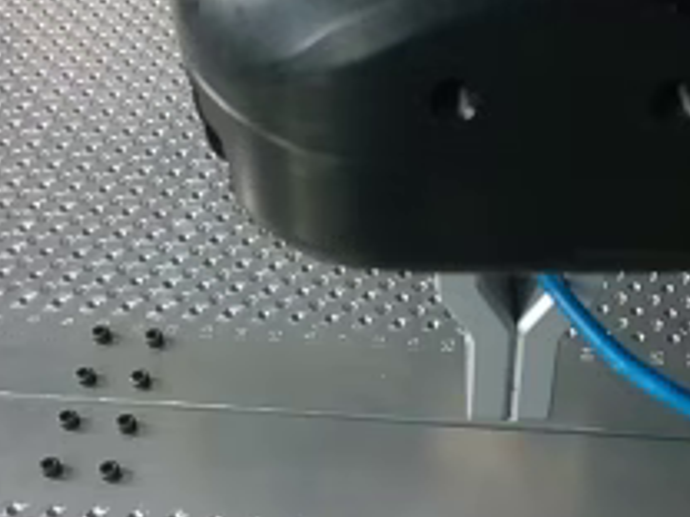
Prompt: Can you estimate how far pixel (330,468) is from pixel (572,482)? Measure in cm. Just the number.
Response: 12.5

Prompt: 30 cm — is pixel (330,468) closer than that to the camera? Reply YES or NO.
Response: NO

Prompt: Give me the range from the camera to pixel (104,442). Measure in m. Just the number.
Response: 0.536

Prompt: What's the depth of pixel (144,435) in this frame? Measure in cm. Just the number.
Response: 53.7

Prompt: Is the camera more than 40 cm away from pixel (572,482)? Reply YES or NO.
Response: YES

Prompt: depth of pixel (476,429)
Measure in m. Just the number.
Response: 0.529

